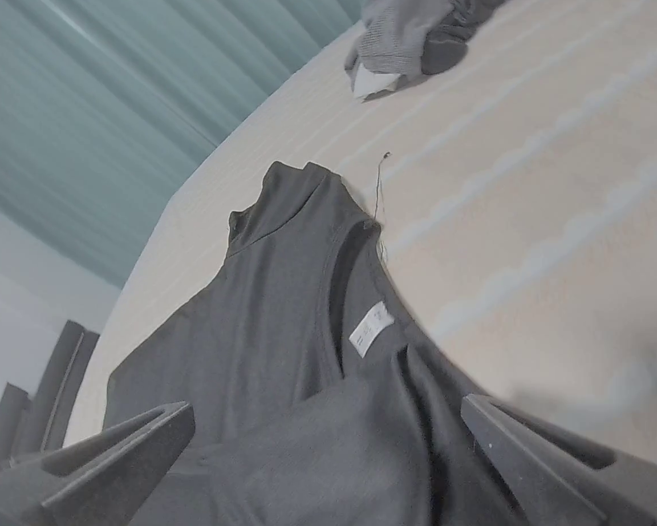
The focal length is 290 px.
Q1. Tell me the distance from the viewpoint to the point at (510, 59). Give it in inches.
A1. 9.2

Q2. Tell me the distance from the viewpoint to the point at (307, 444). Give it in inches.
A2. 6.0

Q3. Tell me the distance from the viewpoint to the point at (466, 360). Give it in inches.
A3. 5.5

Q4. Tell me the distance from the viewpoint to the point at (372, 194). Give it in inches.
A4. 10.4

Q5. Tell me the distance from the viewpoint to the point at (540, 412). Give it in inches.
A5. 4.0

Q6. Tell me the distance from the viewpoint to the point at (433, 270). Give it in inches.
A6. 7.2

